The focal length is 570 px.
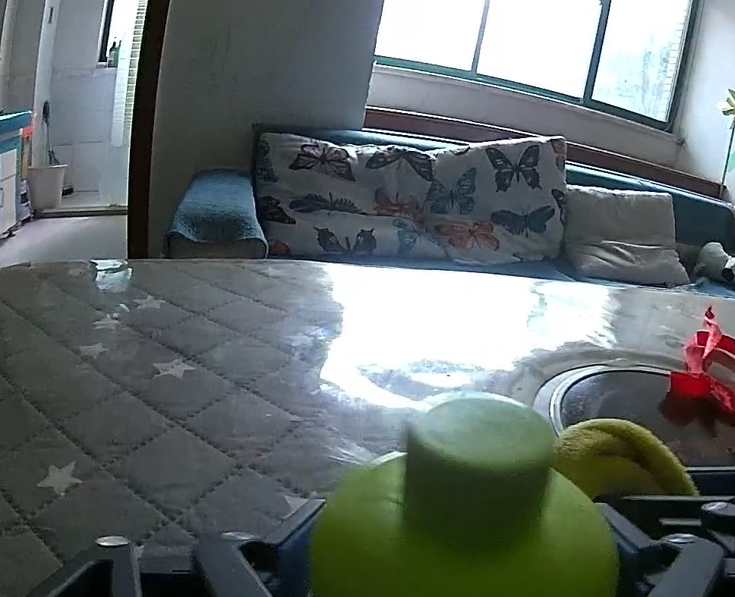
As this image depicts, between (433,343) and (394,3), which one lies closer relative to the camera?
(433,343)

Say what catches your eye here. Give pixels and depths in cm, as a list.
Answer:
- cloth (623, 447): 16.7 cm
- green bottle (464, 554): 8.4 cm

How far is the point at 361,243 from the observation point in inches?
65.50

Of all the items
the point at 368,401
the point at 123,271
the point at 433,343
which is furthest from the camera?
the point at 123,271

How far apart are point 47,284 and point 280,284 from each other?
0.712 feet

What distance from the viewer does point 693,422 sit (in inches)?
13.71

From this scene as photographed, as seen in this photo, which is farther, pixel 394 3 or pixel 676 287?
pixel 394 3

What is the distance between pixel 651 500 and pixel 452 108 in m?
2.697

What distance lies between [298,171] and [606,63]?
2.039 metres

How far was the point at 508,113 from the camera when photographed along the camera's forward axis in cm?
269.3

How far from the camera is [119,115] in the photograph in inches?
127.76

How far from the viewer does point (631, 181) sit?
7.197 feet

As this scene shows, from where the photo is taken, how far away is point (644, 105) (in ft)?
9.480

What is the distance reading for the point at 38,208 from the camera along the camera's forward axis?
3.238 m

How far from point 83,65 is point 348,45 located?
267.4 cm

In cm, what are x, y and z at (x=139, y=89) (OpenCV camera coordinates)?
(-79.3, -72.7, 173.7)

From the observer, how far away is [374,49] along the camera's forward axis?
188.1 centimetres

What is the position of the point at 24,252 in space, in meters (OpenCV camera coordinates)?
(-1.761, -0.294, 2.511)
